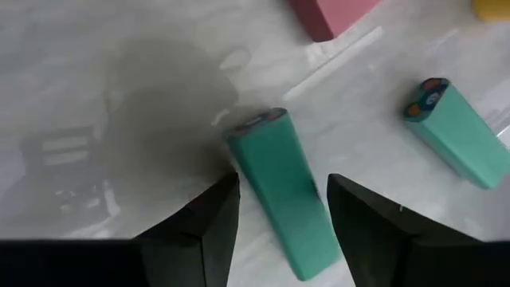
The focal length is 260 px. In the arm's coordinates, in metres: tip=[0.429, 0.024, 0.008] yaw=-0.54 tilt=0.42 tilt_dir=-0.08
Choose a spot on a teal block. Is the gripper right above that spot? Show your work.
Teal block: pixel (280, 202)
Spot straight below the gripper: (280, 188)
Gap right in the picture ≈ -0.004 m
Gap up in the picture ≈ -0.001 m
Picture right, in the arm's axes = (cos(yaw), sin(yaw)) = (cos(-0.54), sin(-0.54)) = (0.858, -0.514)
Picture up, in the arm's axes = (-sin(yaw), cos(yaw)) = (0.514, 0.858)
Move = gap right * picture right + gap up * picture up = -0.004 * (0.858, -0.514) + (-0.001) * (0.514, 0.858) = (-0.004, 0.001) m
Target = tip + move = (0.429, 0.024) + (-0.004, 0.001) = (0.425, 0.025) m
Distance to move = sqrt((-0.004)^2 + 0.001^2) = 0.004 m
Lined up (within 0.02 m)? 0.004 < 0.02, so yes
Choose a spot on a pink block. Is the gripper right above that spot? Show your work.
Pink block: pixel (335, 14)
Spot straight below the gripper: (280, 188)
Gap right in the picture ≈ 0.015 m
Gap up in the picture ≈ 0.068 m
Picture right, in the arm's axes = (cos(yaw), sin(yaw)) = (cos(-0.54), sin(-0.54)) = (0.858, -0.514)
Picture up, in the arm's axes = (-sin(yaw), cos(yaw)) = (0.514, 0.858)
Move = gap right * picture right + gap up * picture up = 0.015 * (0.858, -0.514) + 0.068 * (0.514, 0.858) = (0.048, 0.051) m
Target = tip + move = (0.429, 0.024) + (0.048, 0.051) = (0.477, 0.075) m
Distance to move = sqrt(0.048^2 + 0.051^2) = 0.070 m
Lined up (within 0.02 m)? 0.070 >= 0.02, so no
